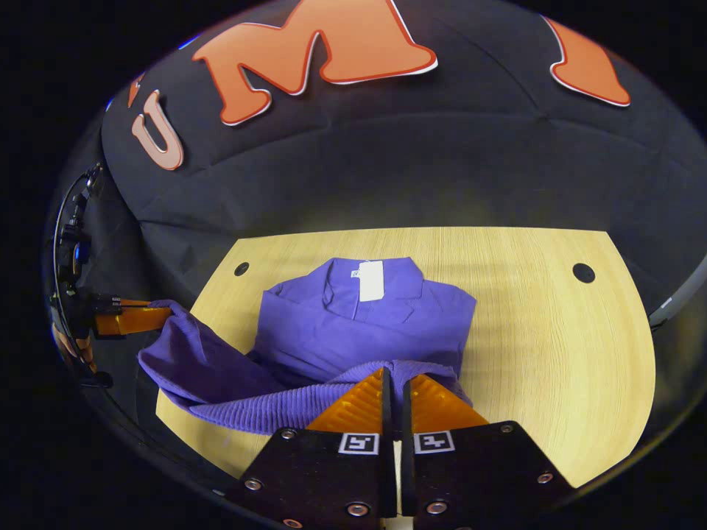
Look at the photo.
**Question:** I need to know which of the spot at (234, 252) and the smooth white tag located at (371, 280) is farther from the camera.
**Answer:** That's the spot at (234, 252).

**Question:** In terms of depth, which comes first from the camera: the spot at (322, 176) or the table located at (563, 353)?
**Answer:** The table located at (563, 353).

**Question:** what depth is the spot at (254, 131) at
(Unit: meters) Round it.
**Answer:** 0.32 m.

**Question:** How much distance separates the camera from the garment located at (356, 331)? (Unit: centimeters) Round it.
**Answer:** It's about 36 cm away.

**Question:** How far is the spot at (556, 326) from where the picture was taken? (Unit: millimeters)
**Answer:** Around 260 mm.

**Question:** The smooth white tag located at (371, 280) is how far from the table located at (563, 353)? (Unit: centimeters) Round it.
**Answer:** 37 cm or so.

